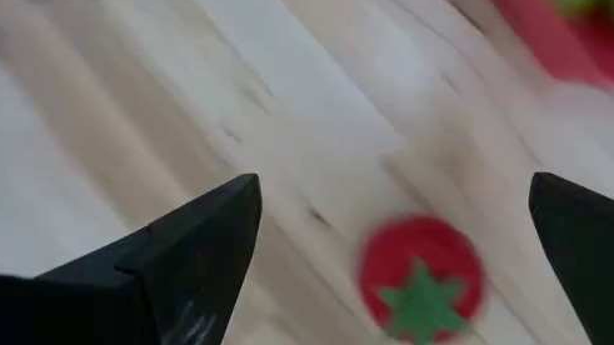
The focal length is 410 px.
If an object sitting exactly at the photo's centre swapped places with the green calyx at pixel (422, 301), which way would that object move, right or left?
Right.
Rejecting the object shown lower in the frame, which of the green calyx at pixel (422, 301) or the tomato at pixel (417, 245) would be chosen?
The tomato.
